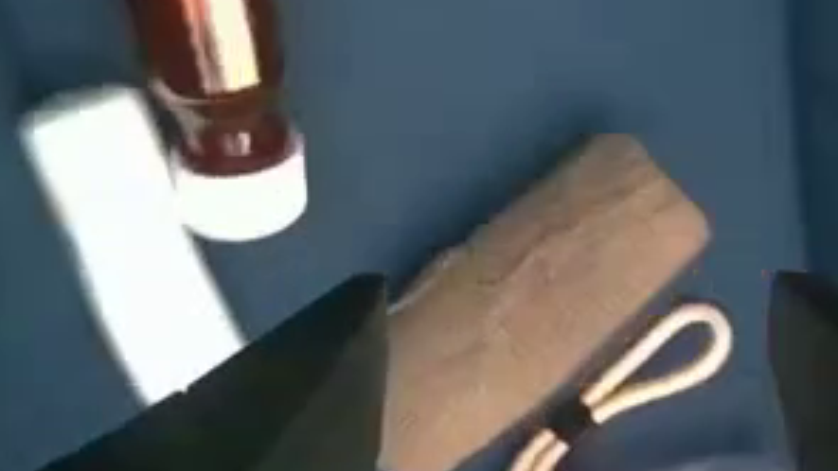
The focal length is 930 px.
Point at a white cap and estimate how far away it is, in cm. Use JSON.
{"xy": [242, 194], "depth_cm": 21.0}
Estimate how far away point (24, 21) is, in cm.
21.3
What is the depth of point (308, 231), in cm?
24.2
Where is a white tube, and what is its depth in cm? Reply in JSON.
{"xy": [123, 242], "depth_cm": 20.8}
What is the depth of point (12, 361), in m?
0.239
